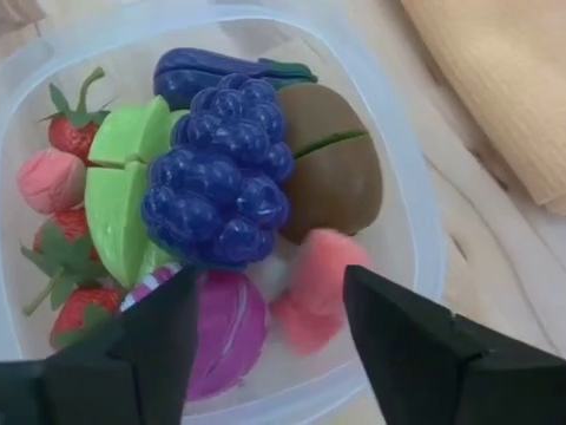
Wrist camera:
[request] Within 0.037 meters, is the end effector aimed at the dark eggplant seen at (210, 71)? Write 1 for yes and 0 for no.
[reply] 0
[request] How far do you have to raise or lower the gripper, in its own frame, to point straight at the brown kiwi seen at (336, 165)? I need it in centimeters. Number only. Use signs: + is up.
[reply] 2.5
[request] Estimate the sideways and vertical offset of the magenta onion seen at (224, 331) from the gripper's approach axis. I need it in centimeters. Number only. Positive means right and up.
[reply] [-1.4, -2.3]
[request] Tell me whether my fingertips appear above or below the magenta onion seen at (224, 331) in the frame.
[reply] above
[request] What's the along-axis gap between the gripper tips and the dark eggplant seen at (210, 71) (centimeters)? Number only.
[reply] 8.3
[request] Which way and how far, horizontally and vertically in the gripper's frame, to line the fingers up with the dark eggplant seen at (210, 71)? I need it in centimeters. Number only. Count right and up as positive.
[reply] [-2.2, 5.6]
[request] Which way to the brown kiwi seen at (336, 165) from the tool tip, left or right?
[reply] right
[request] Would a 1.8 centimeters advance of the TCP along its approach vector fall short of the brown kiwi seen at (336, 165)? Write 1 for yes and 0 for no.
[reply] 1
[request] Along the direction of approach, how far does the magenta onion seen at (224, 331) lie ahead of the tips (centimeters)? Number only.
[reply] 0.7
